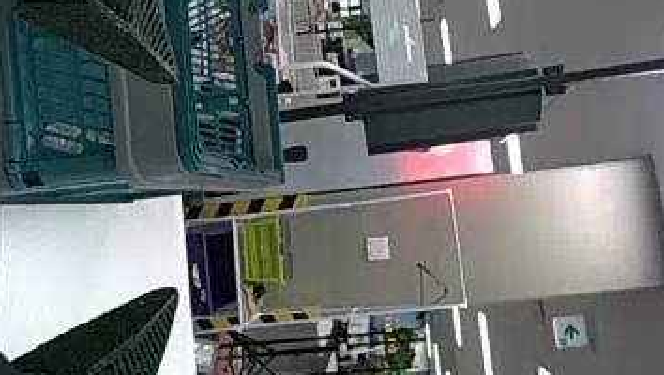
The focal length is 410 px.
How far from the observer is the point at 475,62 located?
1.656m

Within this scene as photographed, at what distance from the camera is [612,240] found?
214.1 cm

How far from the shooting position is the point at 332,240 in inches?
91.68

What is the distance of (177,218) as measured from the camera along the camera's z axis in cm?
78.5

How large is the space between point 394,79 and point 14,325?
4.771ft

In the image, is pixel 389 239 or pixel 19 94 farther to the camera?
pixel 389 239

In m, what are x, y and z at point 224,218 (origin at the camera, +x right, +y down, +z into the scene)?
(-0.578, 0.166, 2.203)

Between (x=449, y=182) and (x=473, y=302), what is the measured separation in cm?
67.2

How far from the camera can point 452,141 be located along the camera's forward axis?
168.7cm

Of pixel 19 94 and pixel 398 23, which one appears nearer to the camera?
pixel 19 94

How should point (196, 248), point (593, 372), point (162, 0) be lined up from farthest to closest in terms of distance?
point (593, 372) → point (196, 248) → point (162, 0)

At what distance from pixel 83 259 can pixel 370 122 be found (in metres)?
1.263

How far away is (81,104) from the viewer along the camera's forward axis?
12.51 inches

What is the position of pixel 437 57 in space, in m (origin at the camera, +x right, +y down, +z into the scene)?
(1.791, -2.202, 6.807)

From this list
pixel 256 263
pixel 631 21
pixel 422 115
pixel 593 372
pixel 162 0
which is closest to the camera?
pixel 162 0

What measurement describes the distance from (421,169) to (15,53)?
7.020 ft

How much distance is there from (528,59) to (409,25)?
1.646 feet

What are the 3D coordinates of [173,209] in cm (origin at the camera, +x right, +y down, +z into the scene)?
(-29.8, 4.0, 77.1)

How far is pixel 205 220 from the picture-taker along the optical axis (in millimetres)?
2339

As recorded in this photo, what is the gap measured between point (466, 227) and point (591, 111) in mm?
1339

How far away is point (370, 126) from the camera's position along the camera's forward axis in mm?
1649

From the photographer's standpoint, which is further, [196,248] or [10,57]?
[196,248]

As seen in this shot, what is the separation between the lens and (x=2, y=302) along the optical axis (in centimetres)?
40.6
